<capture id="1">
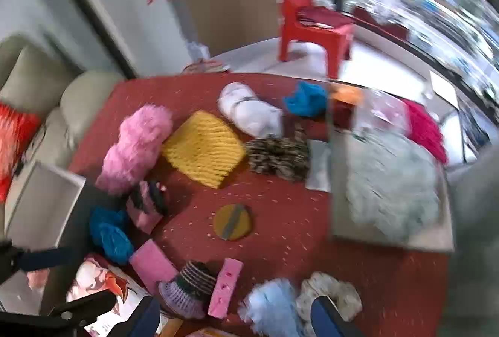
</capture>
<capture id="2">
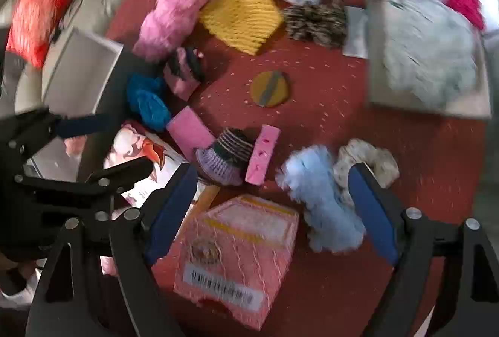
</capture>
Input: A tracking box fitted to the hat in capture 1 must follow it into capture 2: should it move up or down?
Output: up
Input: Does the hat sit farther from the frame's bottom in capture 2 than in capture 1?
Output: yes
